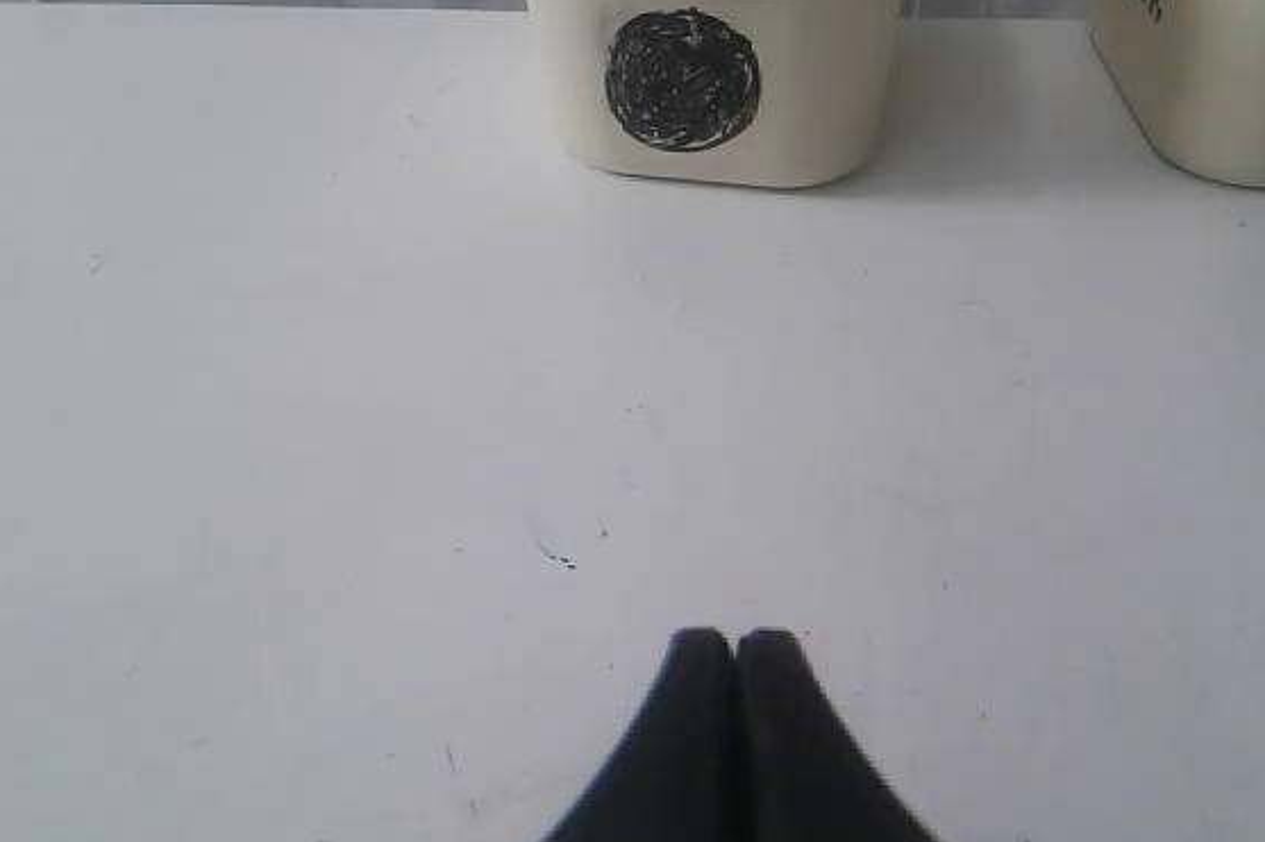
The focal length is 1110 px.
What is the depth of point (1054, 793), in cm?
27.0
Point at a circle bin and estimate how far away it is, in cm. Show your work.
Location: (718, 48)
Endpoints: (543, 53), (891, 53)
Size in the image = 891 − 543 = 348 px
Actual size ≈ 14.8 cm
Depth = focal length × actual size ÷ size in the image = 1110 × 14.8 ÷ 348 = 47.2 cm
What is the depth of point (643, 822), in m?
0.079
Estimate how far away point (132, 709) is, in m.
0.284
